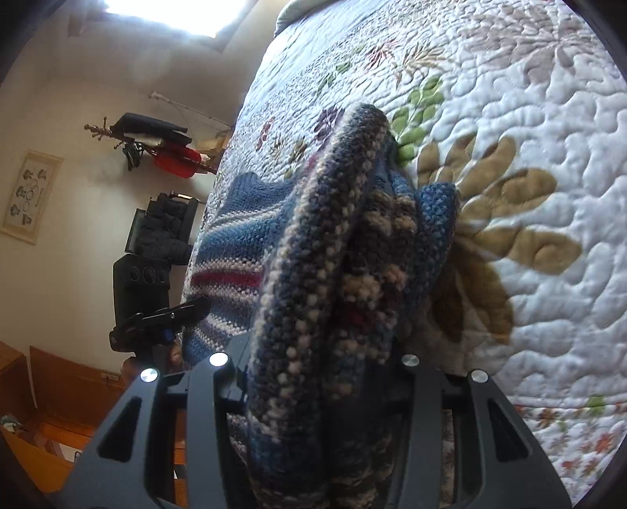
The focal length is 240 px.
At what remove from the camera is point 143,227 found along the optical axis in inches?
63.11

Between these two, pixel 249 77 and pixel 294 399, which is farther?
pixel 249 77

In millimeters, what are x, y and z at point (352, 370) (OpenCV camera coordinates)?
(12, 37, 71)

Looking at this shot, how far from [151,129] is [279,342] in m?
2.206

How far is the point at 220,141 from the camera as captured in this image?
7.040ft

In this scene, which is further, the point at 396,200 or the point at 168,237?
the point at 168,237

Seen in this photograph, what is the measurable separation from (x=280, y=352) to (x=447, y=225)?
0.284ft

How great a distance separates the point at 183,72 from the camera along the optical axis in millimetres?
1574

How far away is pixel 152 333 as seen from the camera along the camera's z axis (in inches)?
6.80

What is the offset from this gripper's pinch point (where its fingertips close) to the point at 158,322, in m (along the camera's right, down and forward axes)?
(-0.133, 0.018, 0.036)

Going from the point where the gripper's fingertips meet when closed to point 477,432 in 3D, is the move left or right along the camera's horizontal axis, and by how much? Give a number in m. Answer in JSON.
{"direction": "right", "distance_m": 0.045}

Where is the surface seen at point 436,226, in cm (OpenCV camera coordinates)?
(5.3, -1.3, 9.6)

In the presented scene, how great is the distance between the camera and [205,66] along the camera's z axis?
1582 millimetres

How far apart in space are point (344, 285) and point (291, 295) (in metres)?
0.018

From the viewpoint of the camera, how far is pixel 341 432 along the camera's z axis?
68 millimetres

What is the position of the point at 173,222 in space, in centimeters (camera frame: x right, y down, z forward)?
(-108.4, -26.1, 159.9)

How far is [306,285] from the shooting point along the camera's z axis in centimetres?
7.2

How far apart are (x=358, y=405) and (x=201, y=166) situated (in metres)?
2.366

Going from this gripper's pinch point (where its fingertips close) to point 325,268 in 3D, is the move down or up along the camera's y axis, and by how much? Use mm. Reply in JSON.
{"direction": "up", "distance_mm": 33}

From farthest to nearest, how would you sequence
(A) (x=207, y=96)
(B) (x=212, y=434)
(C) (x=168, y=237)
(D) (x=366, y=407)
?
1. (A) (x=207, y=96)
2. (C) (x=168, y=237)
3. (D) (x=366, y=407)
4. (B) (x=212, y=434)

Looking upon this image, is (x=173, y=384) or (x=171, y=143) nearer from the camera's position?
(x=173, y=384)

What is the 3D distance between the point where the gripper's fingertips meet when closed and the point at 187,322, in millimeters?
110

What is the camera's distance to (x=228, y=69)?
5.472ft

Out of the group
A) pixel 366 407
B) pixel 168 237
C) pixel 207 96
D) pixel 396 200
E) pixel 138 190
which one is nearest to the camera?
pixel 366 407

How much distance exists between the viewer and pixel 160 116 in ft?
5.933

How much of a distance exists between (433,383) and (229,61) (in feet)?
8.329

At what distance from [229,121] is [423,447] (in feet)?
9.942
